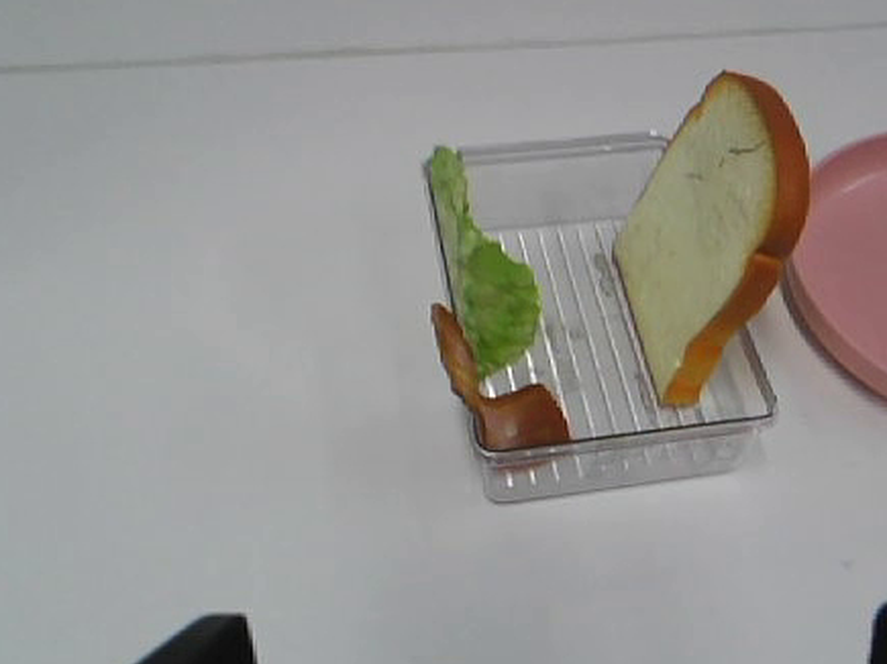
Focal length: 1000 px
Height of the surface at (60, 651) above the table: 0.0 in.
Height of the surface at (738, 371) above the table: 1.4 in.
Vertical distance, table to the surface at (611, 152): 1.7 in.
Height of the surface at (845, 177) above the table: 0.6 in.
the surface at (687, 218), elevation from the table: 2.8 in.
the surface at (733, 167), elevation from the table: 4.3 in.
